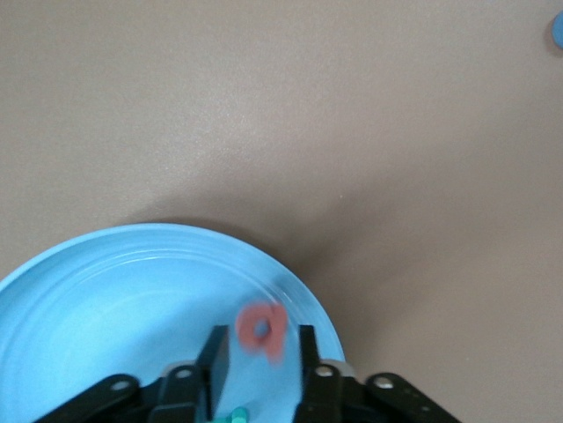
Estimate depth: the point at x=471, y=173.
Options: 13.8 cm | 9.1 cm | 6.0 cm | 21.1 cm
21.1 cm
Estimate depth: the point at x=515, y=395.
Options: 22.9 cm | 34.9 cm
22.9 cm
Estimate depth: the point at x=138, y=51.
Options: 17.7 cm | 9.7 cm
17.7 cm
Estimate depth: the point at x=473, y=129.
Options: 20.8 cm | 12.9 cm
20.8 cm
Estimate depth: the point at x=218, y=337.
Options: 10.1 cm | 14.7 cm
14.7 cm
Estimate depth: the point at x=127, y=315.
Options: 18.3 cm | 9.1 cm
18.3 cm
